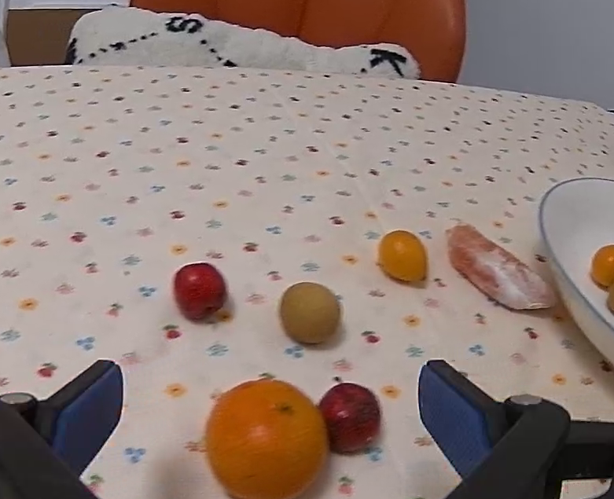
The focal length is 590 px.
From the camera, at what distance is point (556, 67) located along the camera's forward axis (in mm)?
1338

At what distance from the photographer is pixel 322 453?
0.187 m

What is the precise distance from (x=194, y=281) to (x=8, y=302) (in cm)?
8.7

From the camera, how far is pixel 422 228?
34.3 centimetres

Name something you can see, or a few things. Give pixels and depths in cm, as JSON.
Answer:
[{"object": "large orange", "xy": [268, 442], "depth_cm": 17.5}, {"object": "small red fruit", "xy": [351, 416], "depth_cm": 20.6}, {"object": "brownish-green round fruit", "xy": [309, 312], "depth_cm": 24.4}, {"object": "pale pink peeled segment", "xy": [500, 269], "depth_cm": 29.6}, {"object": "worktop", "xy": [44, 178], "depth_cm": 31.8}, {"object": "small yellow-orange fruit", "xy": [403, 255], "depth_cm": 29.3}]

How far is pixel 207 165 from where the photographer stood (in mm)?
360

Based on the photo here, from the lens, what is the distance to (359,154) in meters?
0.408

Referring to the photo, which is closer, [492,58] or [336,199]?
[336,199]

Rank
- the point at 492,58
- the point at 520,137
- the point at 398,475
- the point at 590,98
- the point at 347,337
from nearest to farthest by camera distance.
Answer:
1. the point at 398,475
2. the point at 347,337
3. the point at 520,137
4. the point at 590,98
5. the point at 492,58

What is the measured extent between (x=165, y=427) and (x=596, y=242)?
284mm

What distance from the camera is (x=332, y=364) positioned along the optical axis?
0.248 m

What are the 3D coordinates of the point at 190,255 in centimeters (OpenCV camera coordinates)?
(-5.8, 0.3, 28.7)

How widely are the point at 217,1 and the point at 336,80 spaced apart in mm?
380

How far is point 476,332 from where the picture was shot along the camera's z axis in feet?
0.918

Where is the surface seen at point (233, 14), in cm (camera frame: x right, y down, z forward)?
(-10.5, -34.5, 80.7)

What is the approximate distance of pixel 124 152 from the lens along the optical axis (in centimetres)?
35.6

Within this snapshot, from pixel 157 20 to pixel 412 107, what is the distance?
41.1 centimetres

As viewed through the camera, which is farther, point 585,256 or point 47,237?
point 585,256
